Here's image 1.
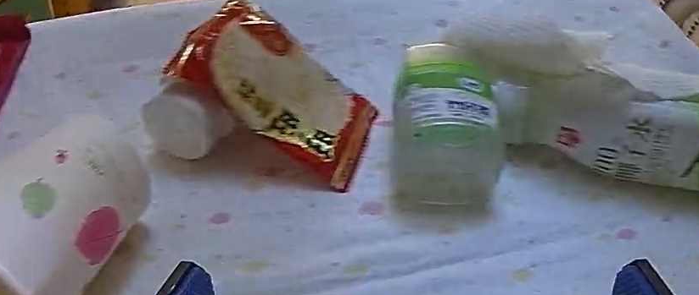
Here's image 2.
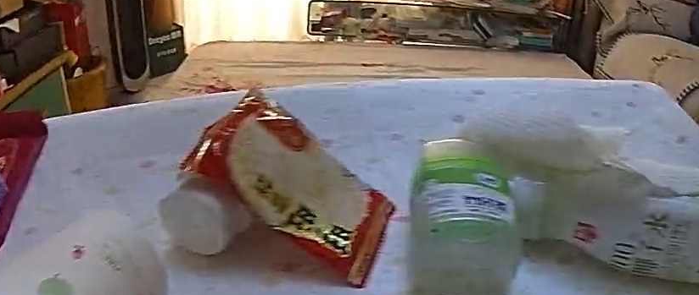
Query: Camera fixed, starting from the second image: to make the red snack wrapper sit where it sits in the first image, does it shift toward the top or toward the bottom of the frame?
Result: toward the top
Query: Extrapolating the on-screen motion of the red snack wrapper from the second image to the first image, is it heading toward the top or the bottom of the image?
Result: the top
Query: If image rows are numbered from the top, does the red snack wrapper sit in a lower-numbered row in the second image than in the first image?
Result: no
